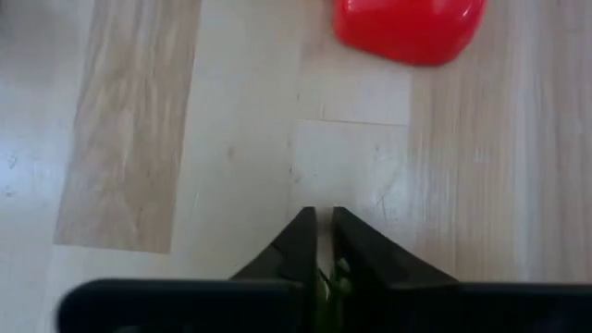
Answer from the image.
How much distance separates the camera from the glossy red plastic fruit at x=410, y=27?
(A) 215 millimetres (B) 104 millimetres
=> B
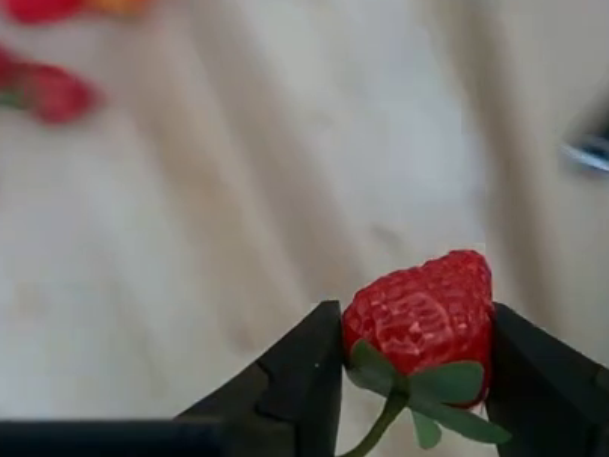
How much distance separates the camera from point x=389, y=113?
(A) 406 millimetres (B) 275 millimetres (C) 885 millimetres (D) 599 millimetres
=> B
